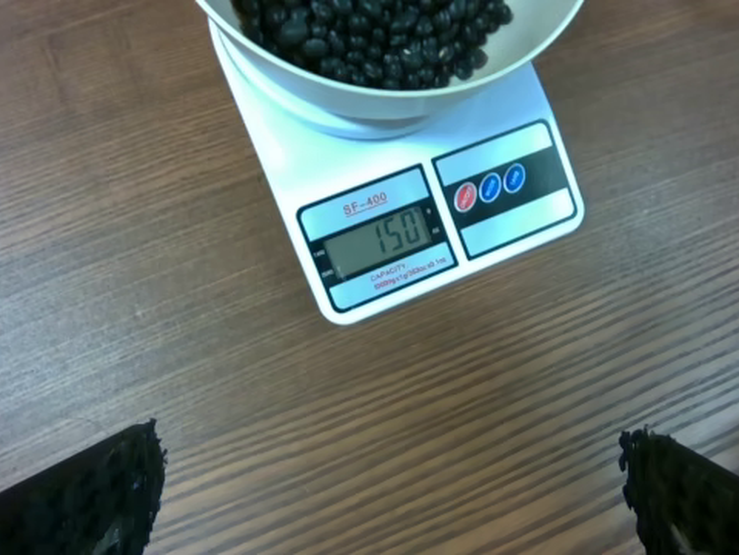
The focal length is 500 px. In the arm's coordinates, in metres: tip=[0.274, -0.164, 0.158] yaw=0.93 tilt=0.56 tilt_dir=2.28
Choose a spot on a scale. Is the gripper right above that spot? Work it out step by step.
Scale: at (421, 199)
Spot straight below the gripper: (361, 372)
Error right in the picture ≈ 0.028 m
Error up in the picture ≈ 0.088 m
Picture right, in the arm's axes = (cos(yaw), sin(yaw)) = (cos(0.93), sin(0.93)) = (0.598, 0.802)
Picture up, in the arm's axes = (-sin(yaw), cos(yaw)) = (-0.802, 0.598)
Move = error right × picture right + error up × picture up = 0.028 × (0.598, 0.802) + 0.088 × (-0.802, 0.598) = (-0.054, 0.075) m
Target = tip + move = (0.274, -0.164) + (-0.054, 0.075) = (0.220, -0.089) m
Length of the move = √((-0.054)² + 0.075²) = 0.092 m
Lined up (within 0.02 m)? 0.092 ≥ 0.02, so no
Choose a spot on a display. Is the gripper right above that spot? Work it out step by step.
Display: at (390, 236)
Spot straight below the gripper: (361, 372)
Error right in the picture ≈ 0.012 m
Error up in the picture ≈ 0.069 m
Picture right, in the arm's axes = (cos(yaw), sin(yaw)) = (cos(0.93), sin(0.93)) = (0.598, 0.802)
Picture up, in the arm's axes = (-sin(yaw), cos(yaw)) = (-0.802, 0.598)
Move = error right × picture right + error up × picture up = 0.012 × (0.598, 0.802) + 0.069 × (-0.802, 0.598) = (-0.048, 0.051) m
Target = tip + move = (0.274, -0.164) + (-0.048, 0.051) = (0.226, -0.113) m
Length of the move = √((-0.048)² + 0.051²) = 0.070 m
Lined up (within 0.02 m)? 0.070 ≥ 0.02, so no
